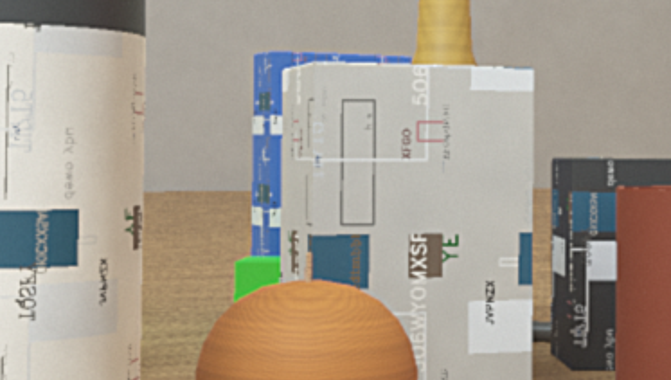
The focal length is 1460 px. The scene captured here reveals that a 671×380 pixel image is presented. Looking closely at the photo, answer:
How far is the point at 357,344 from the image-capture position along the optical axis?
499mm

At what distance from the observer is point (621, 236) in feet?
2.372

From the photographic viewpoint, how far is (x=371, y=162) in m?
0.654

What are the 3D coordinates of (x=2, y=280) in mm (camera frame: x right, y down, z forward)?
(-92, 25, 417)

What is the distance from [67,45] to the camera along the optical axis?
0.423m

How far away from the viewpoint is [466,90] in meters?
0.663

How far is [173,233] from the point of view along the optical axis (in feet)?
6.867

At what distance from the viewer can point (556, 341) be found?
0.844 meters

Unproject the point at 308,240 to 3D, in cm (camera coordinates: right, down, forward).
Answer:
(-1.2, 2.2, 65.5)

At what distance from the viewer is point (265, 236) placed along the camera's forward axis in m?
1.005

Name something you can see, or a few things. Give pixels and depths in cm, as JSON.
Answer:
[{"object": "box", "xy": [421, 213], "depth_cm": 66.0}]
